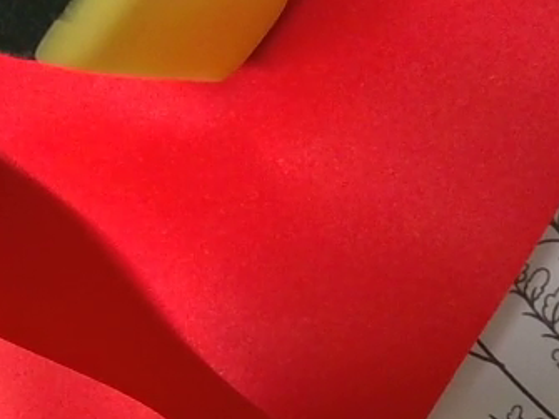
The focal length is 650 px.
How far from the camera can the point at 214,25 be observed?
7.7 centimetres

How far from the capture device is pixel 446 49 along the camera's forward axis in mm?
89

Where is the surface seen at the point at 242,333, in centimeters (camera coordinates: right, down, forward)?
(-0.5, 1.8, 9.5)

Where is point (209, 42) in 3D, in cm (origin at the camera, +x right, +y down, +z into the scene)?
(-0.9, -2.0, 8.0)

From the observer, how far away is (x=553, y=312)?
0.292ft

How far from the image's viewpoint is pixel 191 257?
0.097 metres

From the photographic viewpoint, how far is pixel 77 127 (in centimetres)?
10.0

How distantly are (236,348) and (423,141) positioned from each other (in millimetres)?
39

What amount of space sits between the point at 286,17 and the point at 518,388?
59 millimetres

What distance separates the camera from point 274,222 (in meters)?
0.094

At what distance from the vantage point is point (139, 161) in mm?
98

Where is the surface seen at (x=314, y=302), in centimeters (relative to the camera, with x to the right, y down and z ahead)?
(0.5, 1.3, 9.3)

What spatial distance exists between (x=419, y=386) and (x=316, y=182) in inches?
1.24

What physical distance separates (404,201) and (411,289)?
0.47 inches

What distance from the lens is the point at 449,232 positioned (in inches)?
3.51

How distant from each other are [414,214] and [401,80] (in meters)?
0.018

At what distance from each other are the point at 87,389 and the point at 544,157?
0.232 feet

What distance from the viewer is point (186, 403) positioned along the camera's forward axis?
3.77 inches
